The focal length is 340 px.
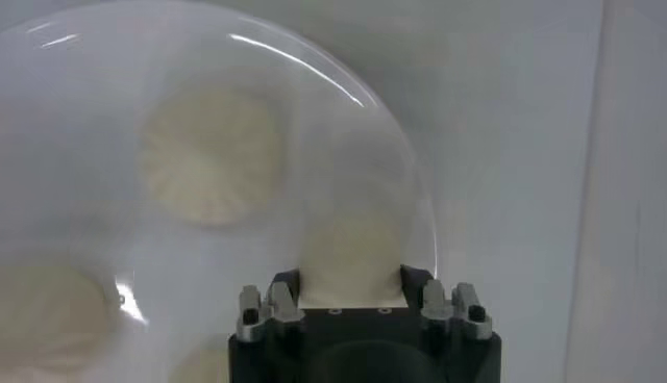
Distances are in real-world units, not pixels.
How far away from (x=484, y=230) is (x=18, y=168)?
0.327 m

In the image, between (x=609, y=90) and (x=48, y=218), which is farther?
(x=609, y=90)

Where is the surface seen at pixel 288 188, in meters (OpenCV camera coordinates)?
(-0.034, -0.006, 0.245)

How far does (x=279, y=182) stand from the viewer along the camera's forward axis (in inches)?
9.60

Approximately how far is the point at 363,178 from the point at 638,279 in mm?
273

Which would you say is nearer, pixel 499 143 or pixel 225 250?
pixel 225 250

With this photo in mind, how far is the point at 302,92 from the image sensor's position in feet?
0.709

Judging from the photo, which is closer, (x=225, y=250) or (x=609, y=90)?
(x=225, y=250)

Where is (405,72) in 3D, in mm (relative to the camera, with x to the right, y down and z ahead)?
(50, -90, 245)

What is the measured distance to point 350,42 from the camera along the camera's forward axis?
233 millimetres

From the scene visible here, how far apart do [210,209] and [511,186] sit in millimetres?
232

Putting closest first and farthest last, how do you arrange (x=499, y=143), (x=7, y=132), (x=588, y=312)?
(x=7, y=132) → (x=499, y=143) → (x=588, y=312)

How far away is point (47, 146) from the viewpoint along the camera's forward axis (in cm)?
22.0

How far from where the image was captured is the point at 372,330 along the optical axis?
0.149 m

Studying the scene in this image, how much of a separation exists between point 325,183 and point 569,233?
0.219m

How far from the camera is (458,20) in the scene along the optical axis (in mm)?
253

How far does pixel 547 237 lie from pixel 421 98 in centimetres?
16.3

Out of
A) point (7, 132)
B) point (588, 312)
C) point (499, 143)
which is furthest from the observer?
point (588, 312)

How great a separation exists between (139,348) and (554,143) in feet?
1.171

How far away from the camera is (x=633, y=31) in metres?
0.282

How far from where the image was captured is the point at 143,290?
9.35 inches

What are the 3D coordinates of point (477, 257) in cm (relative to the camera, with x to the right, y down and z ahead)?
(11.2, 4.7, 27.1)

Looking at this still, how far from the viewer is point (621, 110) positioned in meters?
0.288
